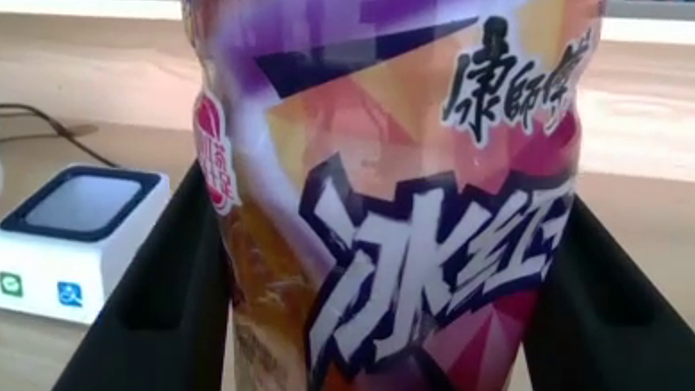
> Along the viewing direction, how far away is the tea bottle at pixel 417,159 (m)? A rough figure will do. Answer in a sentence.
Seen from the camera, the tea bottle at pixel 417,159 lies at a depth of 0.07m.
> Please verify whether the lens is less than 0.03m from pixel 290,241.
Nope.
